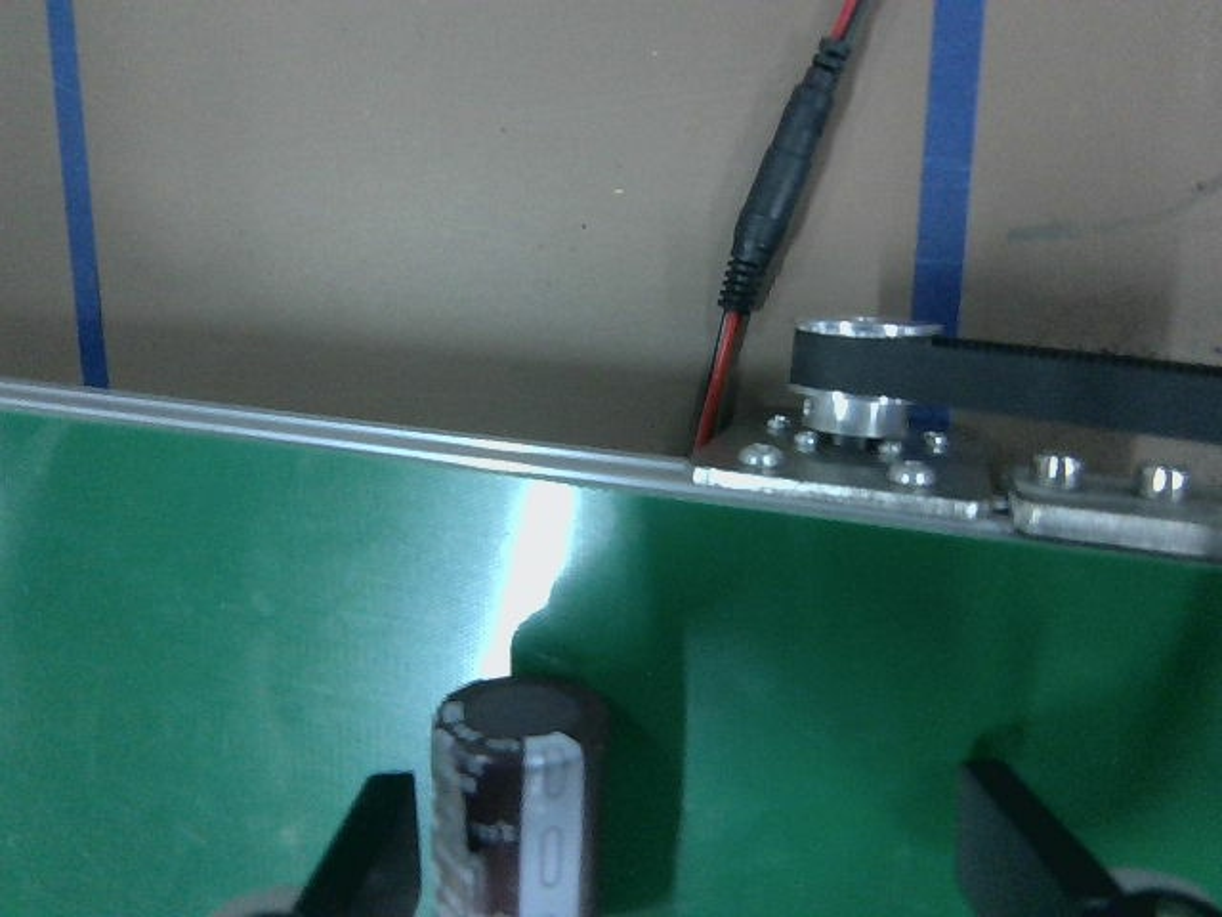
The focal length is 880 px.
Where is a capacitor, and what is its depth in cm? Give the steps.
Pixel: (520, 744)
Opposite edges: (434, 796), (596, 796)
Size in the image = 596 − 434 = 162 px
Real size ≈ 2.7 cm
Distance = focal length × real size / size in the image = 880 × 2.7 / 162 = 14.7 cm
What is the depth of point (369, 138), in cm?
22.9
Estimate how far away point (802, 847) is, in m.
0.15
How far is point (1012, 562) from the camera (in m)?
0.13
